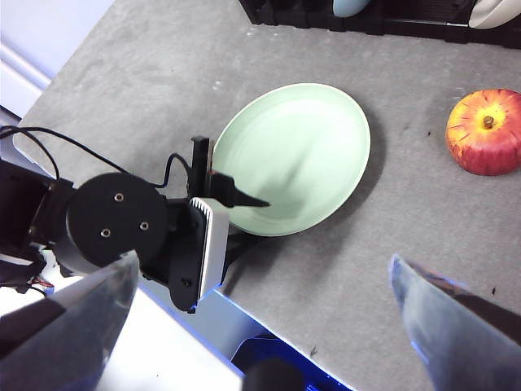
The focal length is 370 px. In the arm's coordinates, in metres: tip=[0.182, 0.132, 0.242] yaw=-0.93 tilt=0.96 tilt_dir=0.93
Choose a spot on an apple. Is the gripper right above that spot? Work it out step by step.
Apple: at (483, 126)
Spot straight below the gripper: (365, 353)
Offset right in the image ~ 0.127 m
Offset up in the image ~ 0.159 m
Image right, in the arm's axes = (cos(yaw), sin(yaw)) = (cos(-0.93), sin(-0.93)) = (0.598, -0.802)
Image up, in the arm's axes = (-sin(yaw), cos(yaw)) = (0.802, 0.598)
Move = offset right * image right + offset up * image up = 0.127 * (0.598, -0.802) + 0.159 * (0.802, 0.598) = (0.203, -0.007) m
Goal = tip + move = (0.182, 0.132) + (0.203, -0.007) = (0.385, 0.125) m
Distance to move = sqrt(0.203**2 + (-0.007)**2) = 0.203 m
Lined up (within 0.02 m)? 0.203 >= 0.02, so no
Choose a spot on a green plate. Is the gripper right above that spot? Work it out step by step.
Green plate: at (294, 150)
Spot straight below the gripper: (365, 353)
Offset right in the image ~ -0.055 m
Offset up in the image ~ 0.232 m
Image right, in the arm's axes = (cos(yaw), sin(yaw)) = (cos(-0.93), sin(-0.93)) = (0.598, -0.802)
Image up, in the arm's axes = (-sin(yaw), cos(yaw)) = (0.802, 0.598)
Move = offset right * image right + offset up * image up = -0.055 * (0.598, -0.802) + 0.232 * (0.802, 0.598) = (0.153, 0.183) m
Goal = tip + move = (0.182, 0.132) + (0.153, 0.183) = (0.335, 0.315) m
Distance to move = sqrt(0.153**2 + 0.183**2) = 0.239 m
Lined up (within 0.02 m)? 0.239 >= 0.02, so no
